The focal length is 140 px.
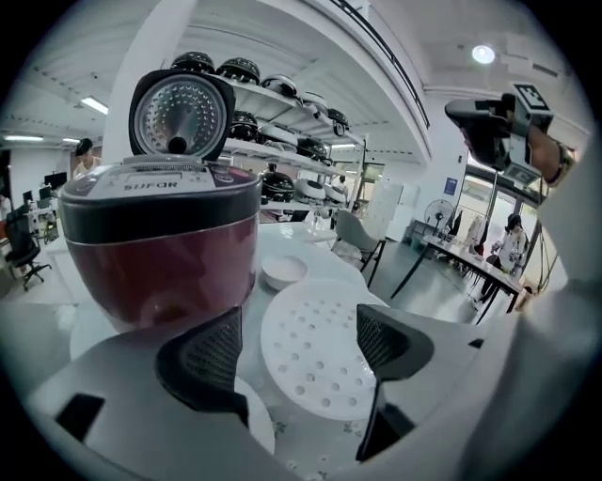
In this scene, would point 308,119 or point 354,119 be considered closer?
point 308,119

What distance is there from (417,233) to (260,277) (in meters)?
4.707

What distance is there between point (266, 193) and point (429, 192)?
446.6 centimetres

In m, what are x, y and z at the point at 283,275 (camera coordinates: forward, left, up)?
(0.282, 0.035, -0.071)

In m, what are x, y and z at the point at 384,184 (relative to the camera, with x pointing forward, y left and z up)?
(3.998, -2.661, 1.798)

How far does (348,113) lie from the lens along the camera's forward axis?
7.545 ft

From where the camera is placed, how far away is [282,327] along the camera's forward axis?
0.666ft

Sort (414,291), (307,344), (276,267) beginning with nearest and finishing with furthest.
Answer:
(307,344), (276,267), (414,291)

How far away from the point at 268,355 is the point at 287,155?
1.206 m

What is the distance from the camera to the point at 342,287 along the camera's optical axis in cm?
27.7

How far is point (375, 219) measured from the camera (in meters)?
4.272

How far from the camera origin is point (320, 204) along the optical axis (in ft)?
4.782

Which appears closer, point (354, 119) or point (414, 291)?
point (414, 291)

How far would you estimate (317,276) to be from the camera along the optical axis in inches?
14.45

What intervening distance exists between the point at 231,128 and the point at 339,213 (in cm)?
111.1

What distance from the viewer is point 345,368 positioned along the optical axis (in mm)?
157

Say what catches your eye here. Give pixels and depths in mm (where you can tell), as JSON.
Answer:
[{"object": "cooker", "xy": [159, 245]}, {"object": "steamer tray", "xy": [315, 353], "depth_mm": 175}]

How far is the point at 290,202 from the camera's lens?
1.320 meters
